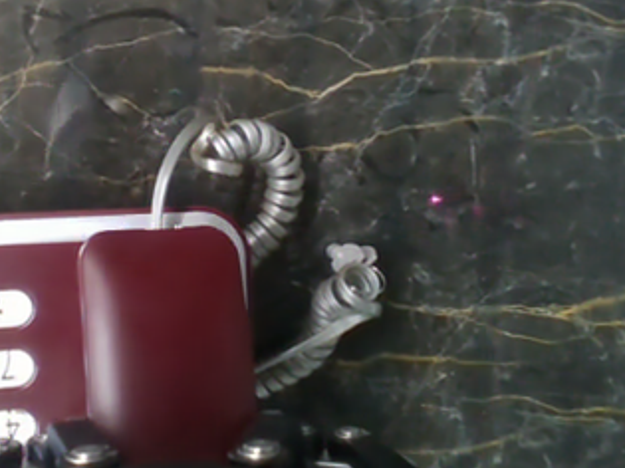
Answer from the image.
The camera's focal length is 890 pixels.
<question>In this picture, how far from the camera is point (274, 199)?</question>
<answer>I'd estimate 310mm.</answer>
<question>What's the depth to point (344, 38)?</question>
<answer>Its depth is about 310mm.</answer>
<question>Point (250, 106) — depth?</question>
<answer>Its depth is about 306mm.</answer>
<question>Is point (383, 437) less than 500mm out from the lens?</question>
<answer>yes</answer>
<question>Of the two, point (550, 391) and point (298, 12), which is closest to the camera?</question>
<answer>It's point (298, 12).</answer>
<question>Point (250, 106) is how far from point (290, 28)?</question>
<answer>Roughly 30mm.</answer>
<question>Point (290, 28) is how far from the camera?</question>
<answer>304mm or so.</answer>
